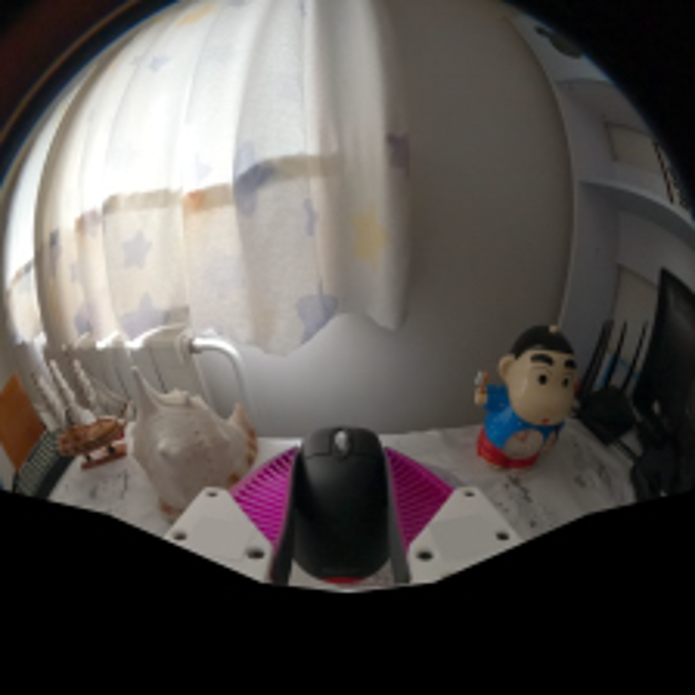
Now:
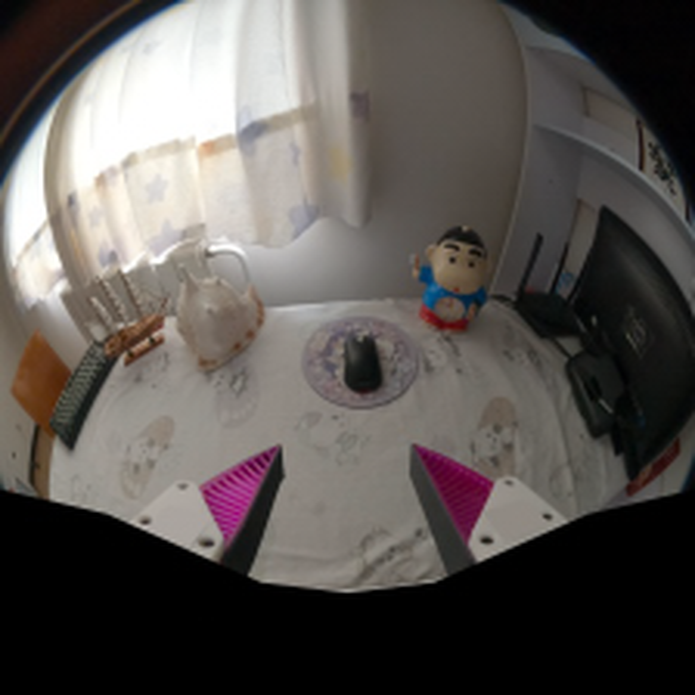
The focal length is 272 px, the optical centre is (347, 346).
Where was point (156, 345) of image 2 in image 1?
[117, 458]
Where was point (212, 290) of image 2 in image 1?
[178, 411]
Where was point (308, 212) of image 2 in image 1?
[324, 305]
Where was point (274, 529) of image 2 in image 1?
out of view
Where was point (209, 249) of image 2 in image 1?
[194, 343]
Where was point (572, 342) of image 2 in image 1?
[633, 439]
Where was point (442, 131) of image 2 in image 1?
[489, 198]
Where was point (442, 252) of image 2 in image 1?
[525, 368]
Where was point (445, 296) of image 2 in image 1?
[521, 428]
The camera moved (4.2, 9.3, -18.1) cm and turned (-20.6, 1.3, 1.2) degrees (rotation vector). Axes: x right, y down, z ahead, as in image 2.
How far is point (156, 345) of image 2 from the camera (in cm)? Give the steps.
Same point in image 1: (117, 458)
Lens distortion: too large to triangulate
Depth ≈ 54.2 cm
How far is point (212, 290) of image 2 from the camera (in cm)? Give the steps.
Same point in image 1: (178, 411)
Lens distortion: too large to triangulate
Depth ≈ 47.3 cm
